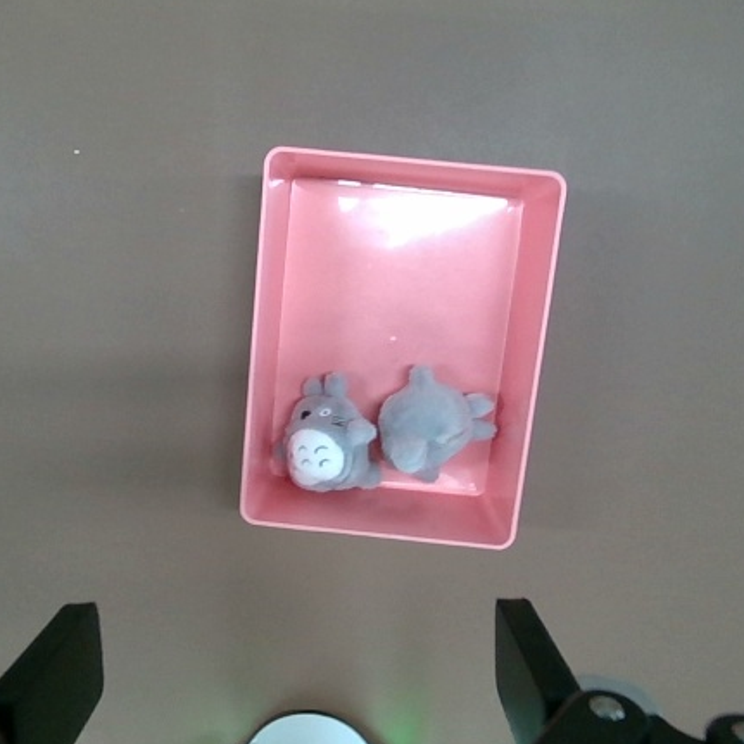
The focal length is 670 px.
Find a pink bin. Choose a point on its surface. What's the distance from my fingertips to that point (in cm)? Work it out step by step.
Where the fingertips would meet: at (298, 611), depth ≈ 16.4 cm
Pink bin: at (389, 278), depth ≈ 64.2 cm
Forward = object depth − fingertip depth = 64.2 − 16.4 = 47.8 cm
Right of the fingertips ≈ 5.6 cm
Down from the fingertips ≈ -14.6 cm
Total distance = √(forward² + right² + down²) = √(47.8² + 5.6² + (-14.6)²) = 50.3 cm
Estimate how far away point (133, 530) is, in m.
0.706
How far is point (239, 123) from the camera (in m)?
0.621
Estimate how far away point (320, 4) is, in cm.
59.8
